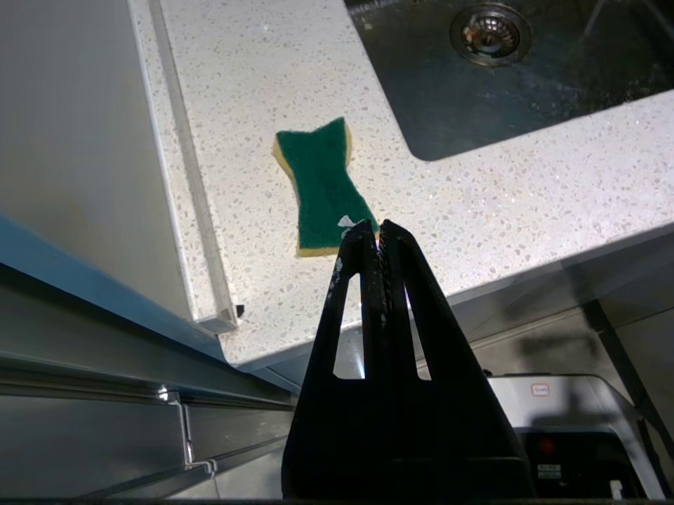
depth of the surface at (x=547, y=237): 0.312 metres.
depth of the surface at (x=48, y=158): 0.151 metres.
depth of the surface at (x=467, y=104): 0.629 metres.
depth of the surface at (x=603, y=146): 0.337 metres.
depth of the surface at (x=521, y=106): 0.626 metres.
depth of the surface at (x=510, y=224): 0.314 metres.
